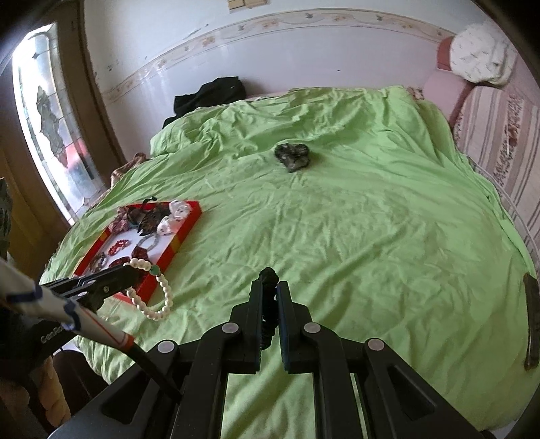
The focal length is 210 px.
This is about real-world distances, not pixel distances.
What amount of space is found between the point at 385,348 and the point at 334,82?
0.944 metres

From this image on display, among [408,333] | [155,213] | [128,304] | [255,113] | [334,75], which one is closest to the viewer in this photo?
[408,333]

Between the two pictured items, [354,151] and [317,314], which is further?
[354,151]

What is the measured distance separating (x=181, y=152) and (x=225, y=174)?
0.241m

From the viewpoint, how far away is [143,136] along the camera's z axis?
1044 mm

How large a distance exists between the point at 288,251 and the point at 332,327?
14.4 centimetres

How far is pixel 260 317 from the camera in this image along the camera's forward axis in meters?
0.087

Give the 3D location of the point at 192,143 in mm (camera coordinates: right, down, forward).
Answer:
(-270, -324, 668)

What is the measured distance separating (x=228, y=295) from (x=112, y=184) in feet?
2.636

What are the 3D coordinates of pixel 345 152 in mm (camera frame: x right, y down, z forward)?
(221, -227, 525)

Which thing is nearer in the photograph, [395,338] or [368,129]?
[395,338]

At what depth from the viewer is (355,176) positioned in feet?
1.476

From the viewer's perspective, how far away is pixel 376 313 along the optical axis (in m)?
0.218

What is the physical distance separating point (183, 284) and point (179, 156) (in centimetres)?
51.7

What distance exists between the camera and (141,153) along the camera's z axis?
0.883 m

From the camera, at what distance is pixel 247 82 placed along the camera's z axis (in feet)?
2.462

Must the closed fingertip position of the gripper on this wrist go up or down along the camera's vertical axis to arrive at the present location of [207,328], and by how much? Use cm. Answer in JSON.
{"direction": "down", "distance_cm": 8.8}

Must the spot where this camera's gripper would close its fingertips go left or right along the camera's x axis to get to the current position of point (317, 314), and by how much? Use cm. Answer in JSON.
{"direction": "right", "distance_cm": 6.1}

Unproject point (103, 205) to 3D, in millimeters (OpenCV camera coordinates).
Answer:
(-618, -105, 600)

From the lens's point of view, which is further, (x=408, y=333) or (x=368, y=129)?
(x=368, y=129)

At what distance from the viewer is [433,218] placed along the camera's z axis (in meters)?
0.298

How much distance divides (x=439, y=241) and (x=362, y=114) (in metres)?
0.436

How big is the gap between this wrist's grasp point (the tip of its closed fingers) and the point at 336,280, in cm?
17.1

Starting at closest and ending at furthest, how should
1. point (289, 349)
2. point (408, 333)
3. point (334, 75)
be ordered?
point (289, 349)
point (408, 333)
point (334, 75)

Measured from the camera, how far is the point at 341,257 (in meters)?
0.299

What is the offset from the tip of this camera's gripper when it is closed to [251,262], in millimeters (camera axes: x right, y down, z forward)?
(-25, 10, 197)

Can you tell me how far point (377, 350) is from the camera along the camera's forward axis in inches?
2.42
